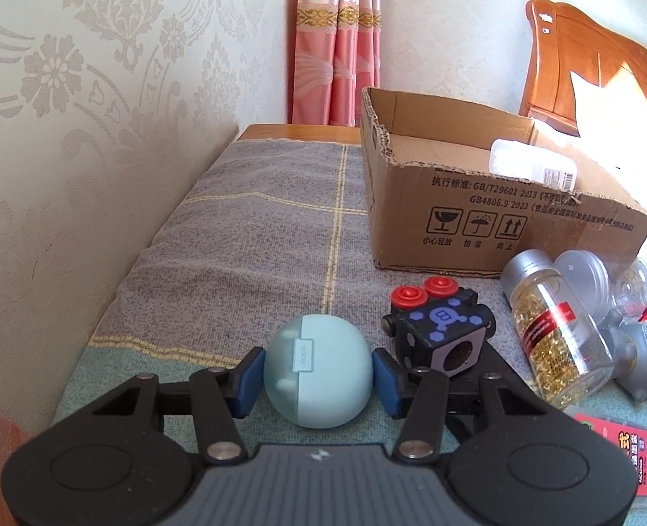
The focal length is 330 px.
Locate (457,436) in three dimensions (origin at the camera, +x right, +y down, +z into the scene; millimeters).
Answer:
(63, 80, 127)

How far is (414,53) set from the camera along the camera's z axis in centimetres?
111.3

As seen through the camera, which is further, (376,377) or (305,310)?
(305,310)

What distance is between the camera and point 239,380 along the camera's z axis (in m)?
0.104

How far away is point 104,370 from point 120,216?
10.7 centimetres

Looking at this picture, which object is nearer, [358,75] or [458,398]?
[458,398]

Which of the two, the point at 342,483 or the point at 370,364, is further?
the point at 370,364

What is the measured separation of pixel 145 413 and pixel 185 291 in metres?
0.131

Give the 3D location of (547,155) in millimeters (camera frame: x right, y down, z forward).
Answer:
(228, -112, 263)

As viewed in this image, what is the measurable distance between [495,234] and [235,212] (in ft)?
0.622

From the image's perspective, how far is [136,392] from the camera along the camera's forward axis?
7.9 centimetres

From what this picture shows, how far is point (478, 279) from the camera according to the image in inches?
8.34

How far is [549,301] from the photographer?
0.148 m

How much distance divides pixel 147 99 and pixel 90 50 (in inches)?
3.08

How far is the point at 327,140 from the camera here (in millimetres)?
390

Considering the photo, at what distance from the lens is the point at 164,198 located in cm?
25.7

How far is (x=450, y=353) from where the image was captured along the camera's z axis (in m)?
0.135
